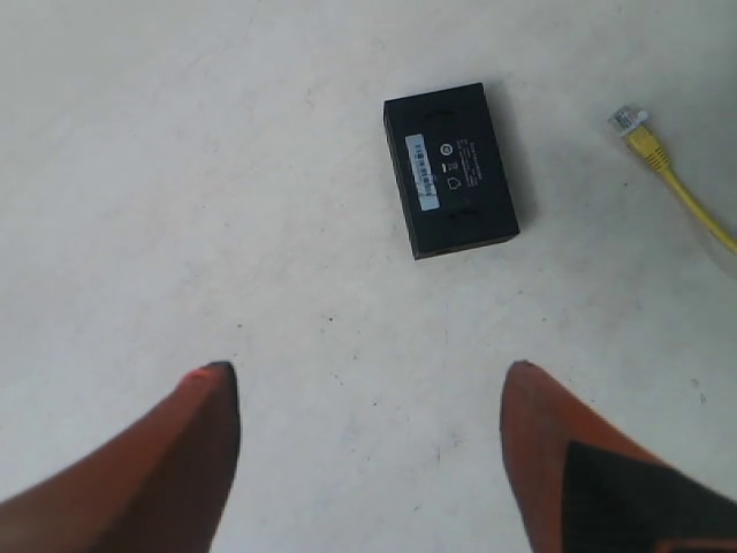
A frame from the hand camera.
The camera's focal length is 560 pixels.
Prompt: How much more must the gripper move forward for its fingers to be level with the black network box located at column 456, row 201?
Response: I'd say 17.6cm.

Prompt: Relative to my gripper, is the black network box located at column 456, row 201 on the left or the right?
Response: It's right for the black network box located at column 456, row 201.

